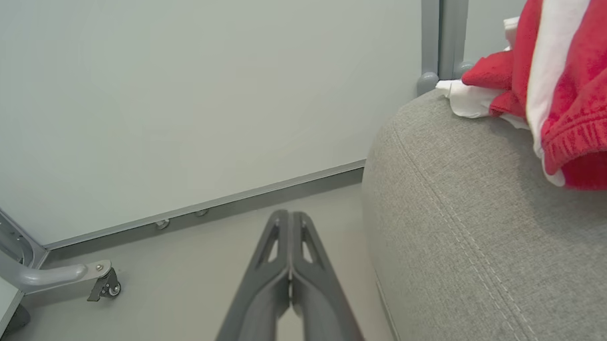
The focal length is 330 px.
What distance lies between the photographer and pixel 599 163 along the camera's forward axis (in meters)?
0.191

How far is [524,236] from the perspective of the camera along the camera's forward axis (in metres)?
0.207

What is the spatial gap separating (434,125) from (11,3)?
61.6 cm

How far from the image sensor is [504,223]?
22.0 centimetres

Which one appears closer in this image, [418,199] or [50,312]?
[418,199]

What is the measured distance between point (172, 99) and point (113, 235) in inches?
18.93

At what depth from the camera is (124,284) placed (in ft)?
2.258

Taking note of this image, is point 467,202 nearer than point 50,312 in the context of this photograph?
Yes

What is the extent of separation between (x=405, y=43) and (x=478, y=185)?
42.3cm

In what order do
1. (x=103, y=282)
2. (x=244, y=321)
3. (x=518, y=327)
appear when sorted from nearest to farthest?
(x=244, y=321), (x=518, y=327), (x=103, y=282)

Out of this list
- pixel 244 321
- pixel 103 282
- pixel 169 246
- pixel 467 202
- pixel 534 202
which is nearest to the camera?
pixel 244 321

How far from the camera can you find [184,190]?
70.7 cm

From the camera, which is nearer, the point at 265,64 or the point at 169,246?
the point at 265,64

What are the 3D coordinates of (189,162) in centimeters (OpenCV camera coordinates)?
(-23.9, -1.6, 66.9)

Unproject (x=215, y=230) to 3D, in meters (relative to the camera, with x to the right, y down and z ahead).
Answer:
(-0.210, 0.145, 0.762)

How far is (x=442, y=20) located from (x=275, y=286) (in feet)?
2.101

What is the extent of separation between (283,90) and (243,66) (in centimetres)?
8.5

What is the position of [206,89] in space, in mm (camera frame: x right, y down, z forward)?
(-175, -146, 587)

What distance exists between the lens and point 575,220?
19.8 centimetres

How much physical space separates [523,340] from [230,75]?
541 mm

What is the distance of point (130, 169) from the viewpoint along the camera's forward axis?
654 millimetres

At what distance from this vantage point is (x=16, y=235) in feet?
2.257

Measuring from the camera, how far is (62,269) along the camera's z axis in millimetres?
635
